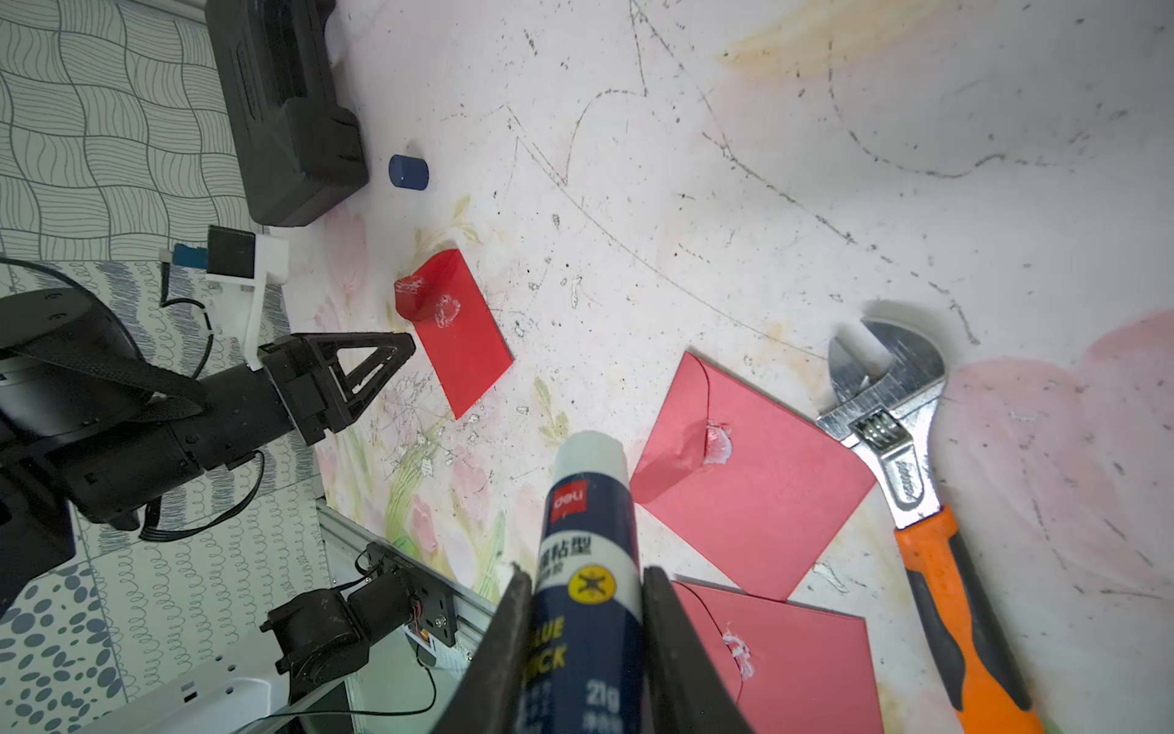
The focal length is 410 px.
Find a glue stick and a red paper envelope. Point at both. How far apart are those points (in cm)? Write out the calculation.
Glue stick: pixel (584, 661), depth: about 6.8 cm
Red paper envelope: pixel (801, 684), depth: about 23.9 cm
Gap across the image: about 18.2 cm
Depth gap = 23.9 - 6.8 = 17.1 cm
Distance = sqrt(gap across the image^2 + depth gap^2) = sqrt(18.2^2 + 17.1^2) = 25.0 cm
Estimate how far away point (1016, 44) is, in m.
0.148
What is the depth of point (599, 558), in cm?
8.7
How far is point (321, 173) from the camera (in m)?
0.393
